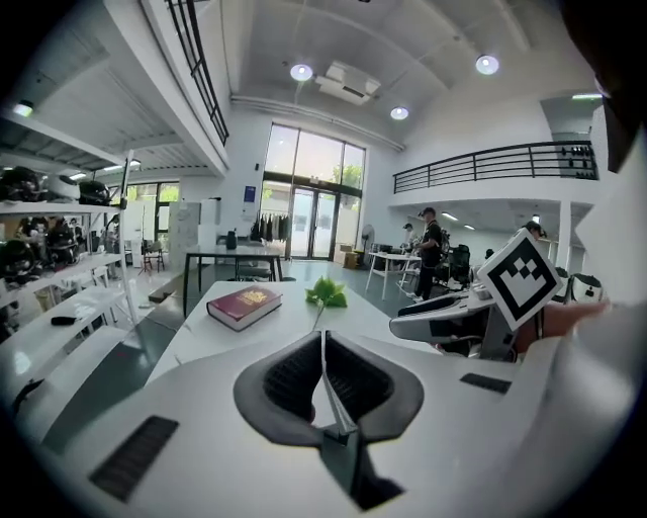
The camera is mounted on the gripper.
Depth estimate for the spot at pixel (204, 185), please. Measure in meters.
~3.425m.

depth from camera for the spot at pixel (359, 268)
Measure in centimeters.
~490.2cm.

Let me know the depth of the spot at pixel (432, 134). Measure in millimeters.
~3685mm.

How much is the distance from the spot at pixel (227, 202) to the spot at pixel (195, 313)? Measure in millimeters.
~4297mm.

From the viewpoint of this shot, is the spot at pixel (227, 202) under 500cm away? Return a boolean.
True

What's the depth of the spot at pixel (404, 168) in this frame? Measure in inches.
~195.8in.

